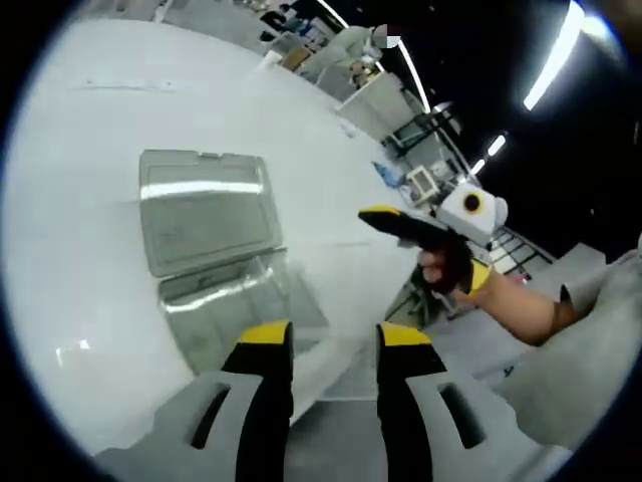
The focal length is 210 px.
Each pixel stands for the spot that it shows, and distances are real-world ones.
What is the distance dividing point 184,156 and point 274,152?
27.8 centimetres

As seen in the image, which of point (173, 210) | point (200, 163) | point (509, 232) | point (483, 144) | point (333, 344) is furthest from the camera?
point (509, 232)

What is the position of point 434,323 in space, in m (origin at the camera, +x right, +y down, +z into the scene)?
(1.478, 1.266, 2.557)

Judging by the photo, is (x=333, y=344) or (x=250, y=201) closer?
(x=250, y=201)

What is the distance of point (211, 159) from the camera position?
19.7 cm

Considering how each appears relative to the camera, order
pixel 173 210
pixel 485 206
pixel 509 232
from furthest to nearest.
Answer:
1. pixel 509 232
2. pixel 485 206
3. pixel 173 210

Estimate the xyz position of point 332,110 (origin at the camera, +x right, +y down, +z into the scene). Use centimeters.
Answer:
(1.5, -69.4, 106.9)

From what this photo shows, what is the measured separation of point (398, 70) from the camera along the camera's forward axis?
3.910m

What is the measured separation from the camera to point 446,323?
7.809ft

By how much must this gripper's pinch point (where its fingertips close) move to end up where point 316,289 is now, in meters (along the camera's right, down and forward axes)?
(-0.018, 0.037, 0.201)

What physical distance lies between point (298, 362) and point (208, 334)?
119 mm

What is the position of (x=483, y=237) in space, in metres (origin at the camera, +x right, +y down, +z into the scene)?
(0.189, 0.005, 0.214)

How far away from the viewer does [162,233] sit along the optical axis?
0.148 metres

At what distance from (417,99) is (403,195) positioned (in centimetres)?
499.4

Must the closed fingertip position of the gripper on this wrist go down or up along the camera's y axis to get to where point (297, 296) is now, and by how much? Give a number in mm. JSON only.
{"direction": "down", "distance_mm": 28}

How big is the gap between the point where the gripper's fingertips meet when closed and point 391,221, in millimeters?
133

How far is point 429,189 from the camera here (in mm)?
1229

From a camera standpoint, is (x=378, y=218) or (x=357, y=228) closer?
(x=378, y=218)

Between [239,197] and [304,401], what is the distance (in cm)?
26.2

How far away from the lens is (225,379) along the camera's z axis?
5.5 centimetres

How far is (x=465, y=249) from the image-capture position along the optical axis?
0.205 meters

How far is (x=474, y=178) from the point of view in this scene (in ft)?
14.877

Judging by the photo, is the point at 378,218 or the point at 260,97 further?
the point at 260,97

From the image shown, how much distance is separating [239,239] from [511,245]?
6365 millimetres

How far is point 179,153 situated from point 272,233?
0.148 metres

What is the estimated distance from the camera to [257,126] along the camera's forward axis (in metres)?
0.429

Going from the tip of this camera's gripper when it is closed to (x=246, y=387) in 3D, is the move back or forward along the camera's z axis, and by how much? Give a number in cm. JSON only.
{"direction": "back", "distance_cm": 7.1}
